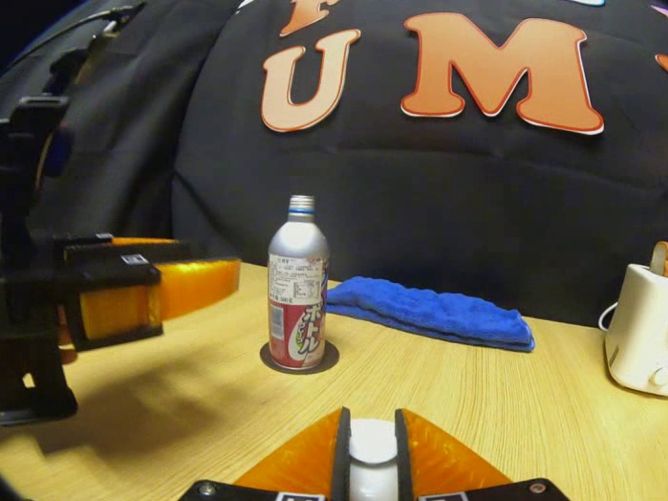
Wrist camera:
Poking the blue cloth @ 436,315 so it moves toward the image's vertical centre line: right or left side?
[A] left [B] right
[B]
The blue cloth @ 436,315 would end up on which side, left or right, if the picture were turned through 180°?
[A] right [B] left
[B]
